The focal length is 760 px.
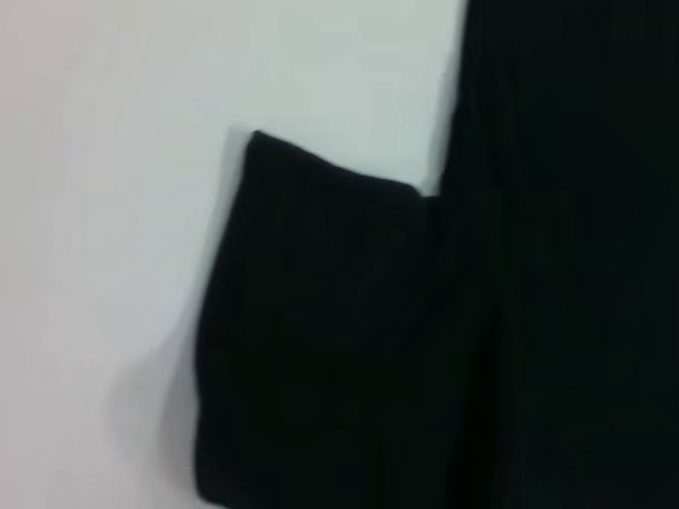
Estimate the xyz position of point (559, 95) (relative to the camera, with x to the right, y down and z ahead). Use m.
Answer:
(0.104, -0.075, 0.360)

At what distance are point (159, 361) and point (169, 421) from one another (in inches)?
0.67

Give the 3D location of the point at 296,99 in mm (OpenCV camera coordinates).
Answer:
(-16, -56, 275)

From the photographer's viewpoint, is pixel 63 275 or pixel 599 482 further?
pixel 599 482

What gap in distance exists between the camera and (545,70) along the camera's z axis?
361mm

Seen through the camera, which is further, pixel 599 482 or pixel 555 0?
pixel 555 0

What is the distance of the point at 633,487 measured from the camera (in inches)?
11.86

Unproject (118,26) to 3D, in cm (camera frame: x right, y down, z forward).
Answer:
(-7.0, -7.2, 24.5)

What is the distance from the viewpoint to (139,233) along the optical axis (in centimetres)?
22.6

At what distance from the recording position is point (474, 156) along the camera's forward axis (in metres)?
0.318

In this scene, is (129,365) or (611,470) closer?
(129,365)

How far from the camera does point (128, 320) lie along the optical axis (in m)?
0.216

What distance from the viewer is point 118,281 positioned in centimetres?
21.8

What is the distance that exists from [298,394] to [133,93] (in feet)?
0.351

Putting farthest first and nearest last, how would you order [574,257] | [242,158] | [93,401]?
[574,257]
[242,158]
[93,401]

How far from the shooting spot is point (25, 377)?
197mm

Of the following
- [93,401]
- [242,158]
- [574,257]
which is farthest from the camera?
[574,257]

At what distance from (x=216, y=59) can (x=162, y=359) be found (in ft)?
0.348

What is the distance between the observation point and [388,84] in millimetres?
304

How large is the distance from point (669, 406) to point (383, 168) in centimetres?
16.3

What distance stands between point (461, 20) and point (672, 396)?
18.9cm

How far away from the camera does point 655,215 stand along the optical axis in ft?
1.216

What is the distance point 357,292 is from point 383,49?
10.7 cm
